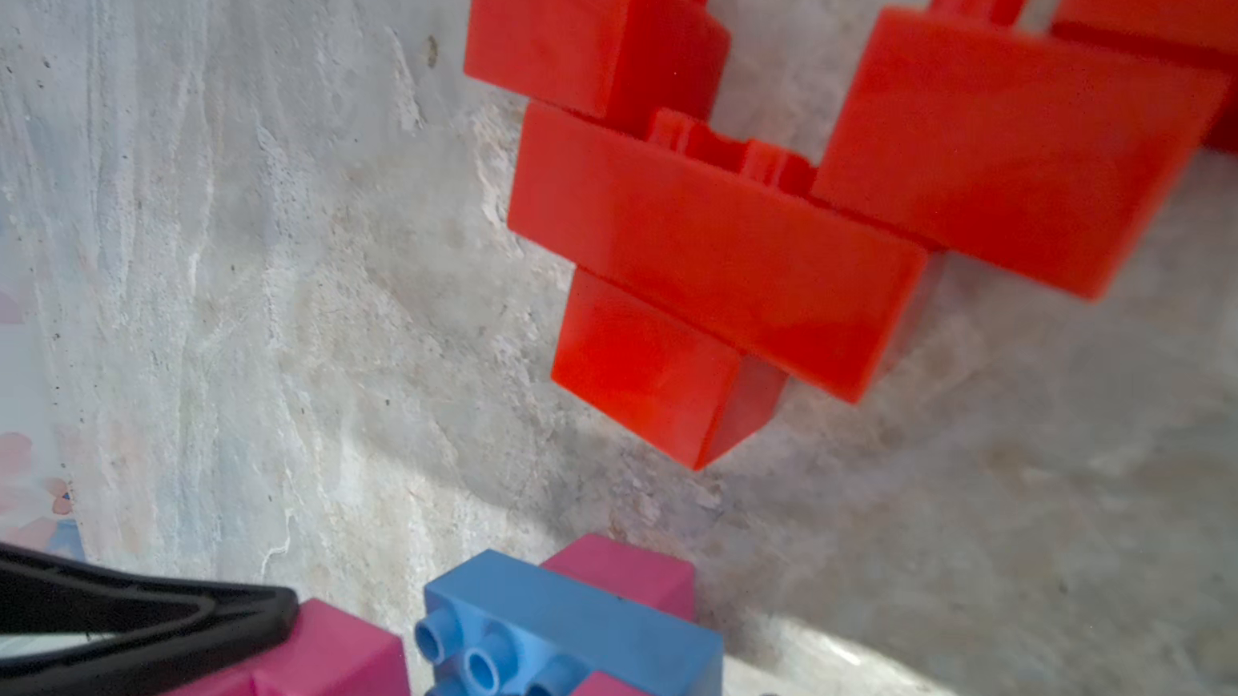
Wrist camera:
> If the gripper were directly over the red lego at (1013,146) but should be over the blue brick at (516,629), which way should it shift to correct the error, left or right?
Left
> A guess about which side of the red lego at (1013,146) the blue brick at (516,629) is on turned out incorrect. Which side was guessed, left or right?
Right
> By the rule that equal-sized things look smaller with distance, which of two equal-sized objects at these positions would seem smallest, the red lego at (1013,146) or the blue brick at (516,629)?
The blue brick
